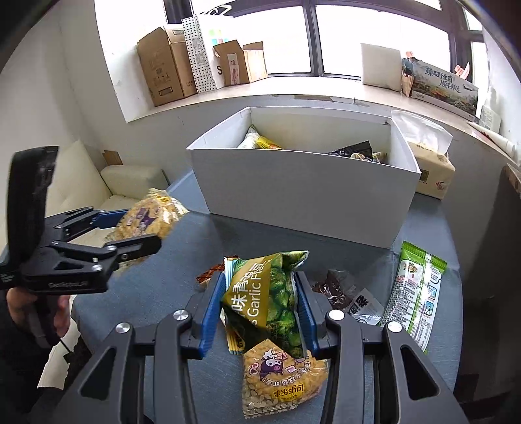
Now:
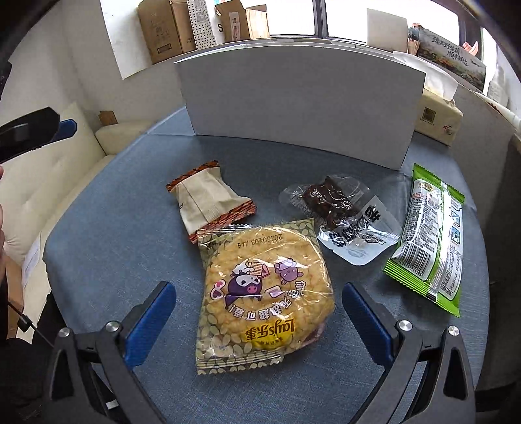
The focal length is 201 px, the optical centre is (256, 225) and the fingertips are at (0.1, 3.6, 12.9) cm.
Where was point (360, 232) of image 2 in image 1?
[351, 316]
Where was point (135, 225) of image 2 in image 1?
[169, 306]
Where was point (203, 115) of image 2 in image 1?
[216, 199]
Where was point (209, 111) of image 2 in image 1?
[223, 197]
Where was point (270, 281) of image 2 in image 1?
[288, 362]
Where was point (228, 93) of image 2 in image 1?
[240, 185]
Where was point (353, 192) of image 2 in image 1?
[348, 287]
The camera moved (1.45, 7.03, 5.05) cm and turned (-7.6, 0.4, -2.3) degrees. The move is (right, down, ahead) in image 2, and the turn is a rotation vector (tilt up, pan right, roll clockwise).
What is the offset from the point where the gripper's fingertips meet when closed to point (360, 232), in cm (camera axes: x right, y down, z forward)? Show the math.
In image 1: (351, 316)
Lens distortion: too large to triangulate
Estimated depth: about 13.6 cm
Right of the camera: about 7.8 cm
Down from the camera: about 0.5 cm
Offset = (right, down, depth) - fingertips = (7.8, 0.5, 13.6) - (0.1, 3.6, 12.9) = (7.7, -3.1, 0.7) cm
Would the fingertips close on that exact spot? no
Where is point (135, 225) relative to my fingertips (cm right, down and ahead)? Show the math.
In image 1: (169, 306)
Lens distortion: too large to triangulate
Estimated depth: about 17.9 cm
Right of the camera: about -12.4 cm
Down from the camera: about -0.1 cm
Offset = (right, down, depth) - fingertips = (-12.4, -0.1, 17.9) - (0.1, 3.6, 12.9) = (-12.5, -3.7, 5.0) cm
Would the fingertips close on that exact spot? no
